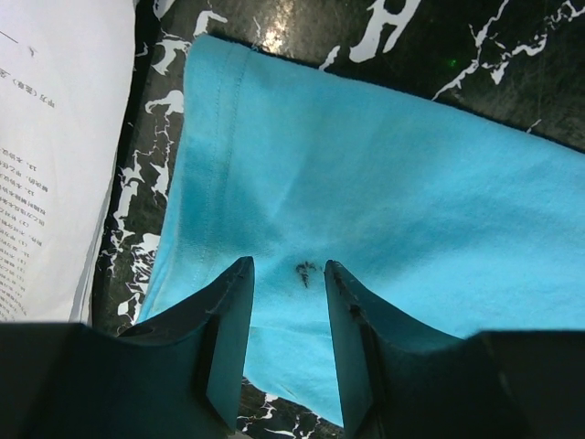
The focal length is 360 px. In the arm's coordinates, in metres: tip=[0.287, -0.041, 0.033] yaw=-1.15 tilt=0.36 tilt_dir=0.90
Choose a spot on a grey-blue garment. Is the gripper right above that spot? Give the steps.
Grey-blue garment: pixel (452, 209)
Going straight down, the gripper lands at: (296, 246)
Error right in the image: about 0.063 m
Error up in the image: about 0.026 m
Image right, in the arm's axes = (cos(yaw), sin(yaw)) = (cos(-1.15), sin(-1.15)) = (0.408, -0.913)
Image up, in the arm's axes = (-sin(yaw), cos(yaw)) = (0.913, 0.408)
Move = error right * image right + error up * image up = 0.063 * (0.408, -0.913) + 0.026 * (0.913, 0.408) = (0.049, -0.047) m
Goal = tip + move = (0.287, -0.041) + (0.049, -0.047) = (0.336, -0.088) m
Length of the move = sqrt(0.049^2 + (-0.047)^2) = 0.068 m
Lined up (within 0.02 m)? 0.068 >= 0.02, so no
